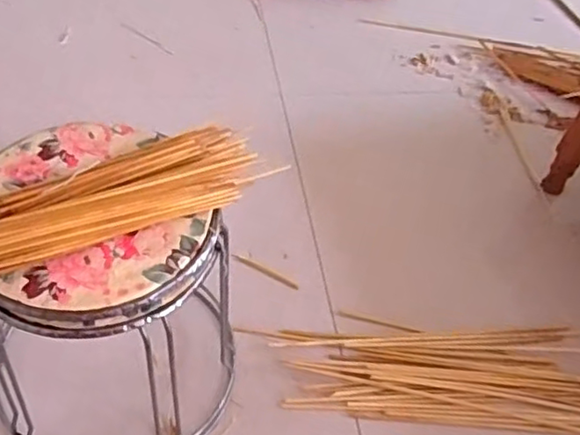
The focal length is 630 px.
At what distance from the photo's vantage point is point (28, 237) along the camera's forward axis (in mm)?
583

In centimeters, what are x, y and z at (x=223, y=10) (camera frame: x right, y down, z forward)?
(-17.0, -51.0, 158.7)

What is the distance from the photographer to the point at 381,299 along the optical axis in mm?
1032

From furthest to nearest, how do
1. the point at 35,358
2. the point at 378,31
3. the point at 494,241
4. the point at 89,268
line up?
the point at 378,31
the point at 494,241
the point at 35,358
the point at 89,268

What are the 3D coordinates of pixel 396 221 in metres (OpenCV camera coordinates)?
(0.179, 0.008, 1.117)

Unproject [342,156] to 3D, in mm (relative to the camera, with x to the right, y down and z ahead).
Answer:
(97, -116, 1255)

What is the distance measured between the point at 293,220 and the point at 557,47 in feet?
2.859

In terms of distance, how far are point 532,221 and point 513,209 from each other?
3.8 centimetres

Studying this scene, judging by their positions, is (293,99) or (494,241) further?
(293,99)

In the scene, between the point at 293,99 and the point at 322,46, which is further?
the point at 322,46

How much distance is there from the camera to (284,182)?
1187 millimetres

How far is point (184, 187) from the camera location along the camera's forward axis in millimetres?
661

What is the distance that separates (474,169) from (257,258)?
45.4 cm

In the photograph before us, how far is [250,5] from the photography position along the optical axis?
1613 millimetres

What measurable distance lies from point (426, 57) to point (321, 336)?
2.672 ft

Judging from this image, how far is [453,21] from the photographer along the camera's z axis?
65.30 inches

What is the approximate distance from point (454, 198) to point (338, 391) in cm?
43.9

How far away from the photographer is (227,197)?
2.225 ft

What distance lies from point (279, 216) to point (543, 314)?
45.9 centimetres

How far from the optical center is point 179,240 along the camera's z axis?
641 mm

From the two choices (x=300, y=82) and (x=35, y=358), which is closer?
(x=35, y=358)

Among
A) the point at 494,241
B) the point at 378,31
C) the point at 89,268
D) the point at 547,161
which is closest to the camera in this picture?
the point at 89,268

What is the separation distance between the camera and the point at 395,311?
1022 millimetres
